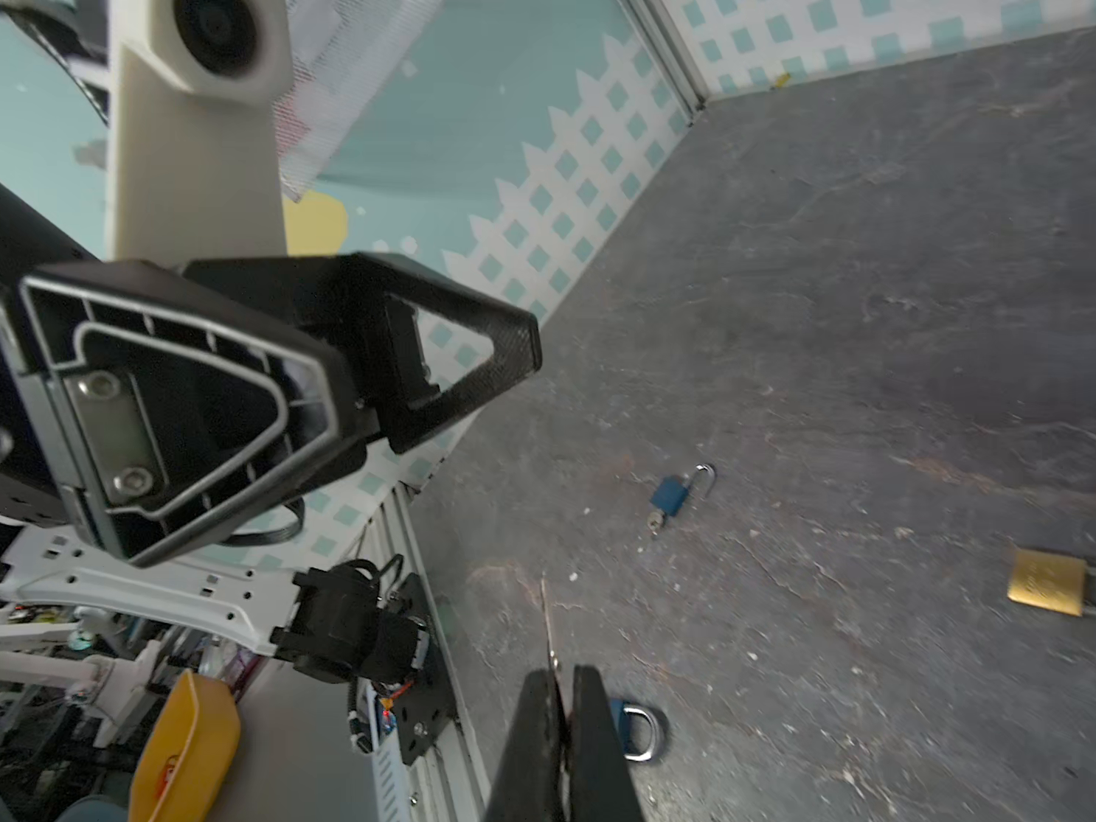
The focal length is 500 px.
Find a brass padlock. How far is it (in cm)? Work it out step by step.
Pixel: (1050, 579)
Edge pixels: (1072, 615), (1085, 561)
Size in the image = √((1085 - 1072)² + (615 - 561)²) = 56 px
Actual size ≈ 2.4 cm
Distance = focal length · actual size / size in the image = 500 · 2.4 / 56 = 21.4 cm
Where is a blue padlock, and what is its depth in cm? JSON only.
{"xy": [667, 499], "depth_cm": 40.5}
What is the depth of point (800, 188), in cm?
48.8
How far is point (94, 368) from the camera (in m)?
0.107
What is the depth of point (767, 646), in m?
0.306
